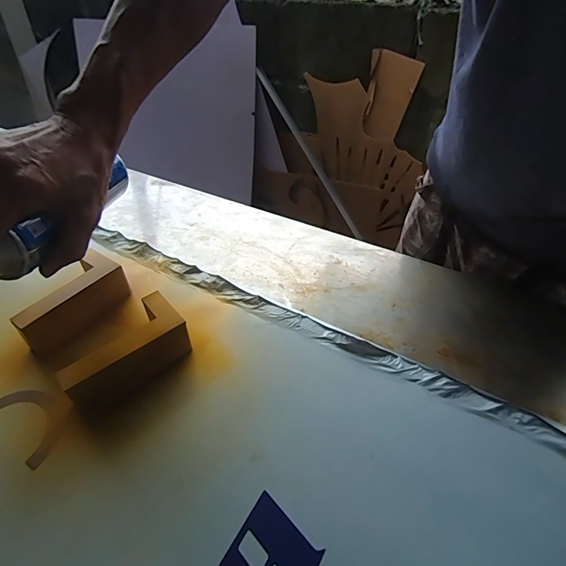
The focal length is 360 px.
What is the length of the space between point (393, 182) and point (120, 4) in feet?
3.126

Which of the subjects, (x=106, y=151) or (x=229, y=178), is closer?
(x=106, y=151)

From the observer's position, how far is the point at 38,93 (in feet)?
5.433

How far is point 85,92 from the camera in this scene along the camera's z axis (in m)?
0.301

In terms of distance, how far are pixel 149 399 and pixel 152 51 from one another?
0.311m

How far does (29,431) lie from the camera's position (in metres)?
0.304

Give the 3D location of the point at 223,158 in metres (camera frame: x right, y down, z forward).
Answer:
(-0.199, -0.420, 1.227)

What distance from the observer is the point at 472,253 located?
50.5 cm

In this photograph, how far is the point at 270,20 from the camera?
1.068m

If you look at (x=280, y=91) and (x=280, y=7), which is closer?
(x=280, y=7)

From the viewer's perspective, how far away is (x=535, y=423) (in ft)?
0.980

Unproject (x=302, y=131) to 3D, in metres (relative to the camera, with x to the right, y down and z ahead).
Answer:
(0.065, -0.496, 1.192)

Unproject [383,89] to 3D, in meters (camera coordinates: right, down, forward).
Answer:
(0.280, -0.542, 1.017)

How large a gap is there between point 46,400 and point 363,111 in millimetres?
1058

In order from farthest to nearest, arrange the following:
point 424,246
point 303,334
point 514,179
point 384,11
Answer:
point 384,11 > point 424,246 > point 303,334 > point 514,179

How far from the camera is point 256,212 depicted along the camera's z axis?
596 millimetres

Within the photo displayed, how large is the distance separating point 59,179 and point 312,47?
41.84 inches

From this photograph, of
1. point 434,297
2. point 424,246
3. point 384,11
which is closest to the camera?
point 434,297

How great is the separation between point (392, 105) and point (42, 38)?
153.9 centimetres

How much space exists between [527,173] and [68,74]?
78.79 inches

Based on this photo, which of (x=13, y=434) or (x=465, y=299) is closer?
(x=13, y=434)

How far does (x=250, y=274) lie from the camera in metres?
0.484

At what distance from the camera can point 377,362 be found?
0.348 m
